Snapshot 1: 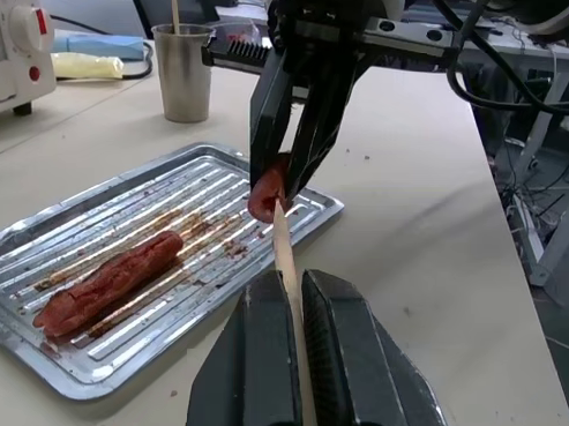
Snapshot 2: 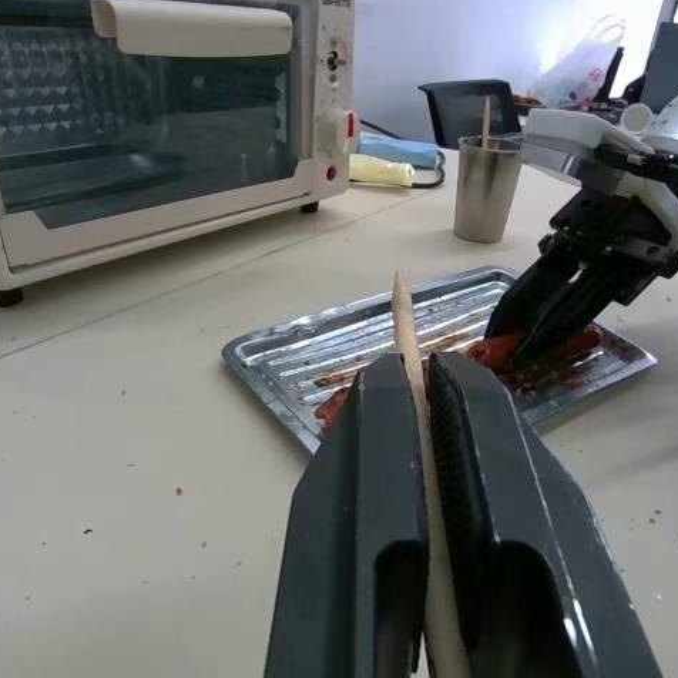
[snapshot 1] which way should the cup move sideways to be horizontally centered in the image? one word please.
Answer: right
